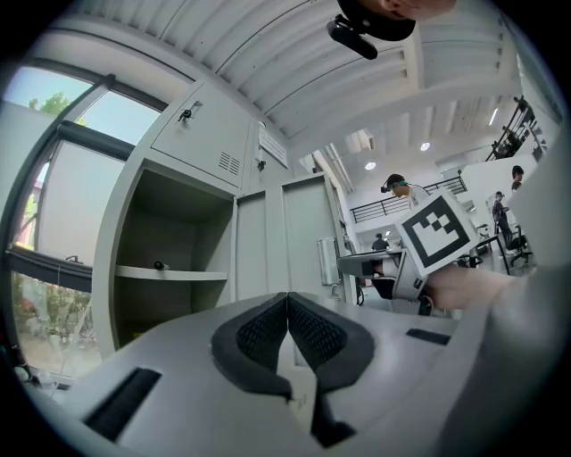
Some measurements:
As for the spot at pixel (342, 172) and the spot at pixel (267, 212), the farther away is the spot at pixel (342, 172).
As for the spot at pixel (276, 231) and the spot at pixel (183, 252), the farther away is the spot at pixel (183, 252).
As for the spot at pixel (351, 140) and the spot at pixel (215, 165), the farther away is the spot at pixel (351, 140).
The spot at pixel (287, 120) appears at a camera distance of 147 cm.
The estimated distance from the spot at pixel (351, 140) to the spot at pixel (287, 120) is 388 cm.
